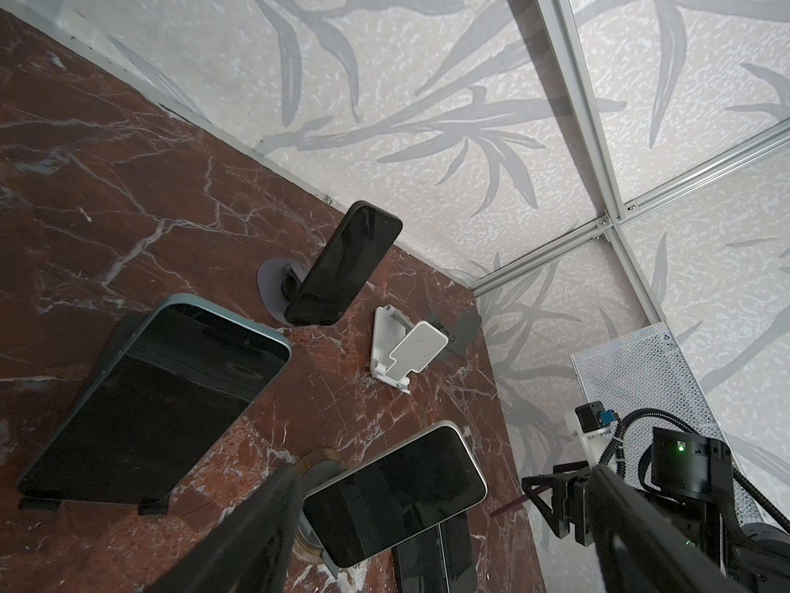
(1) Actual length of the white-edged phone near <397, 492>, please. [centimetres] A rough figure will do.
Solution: 14 cm
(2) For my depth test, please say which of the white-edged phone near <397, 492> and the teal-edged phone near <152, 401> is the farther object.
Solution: the white-edged phone
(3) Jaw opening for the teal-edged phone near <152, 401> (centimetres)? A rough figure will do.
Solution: 8 cm
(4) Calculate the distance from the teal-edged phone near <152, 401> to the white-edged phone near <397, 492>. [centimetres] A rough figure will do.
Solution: 18 cm
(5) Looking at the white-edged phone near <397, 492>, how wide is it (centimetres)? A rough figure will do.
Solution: 7 cm
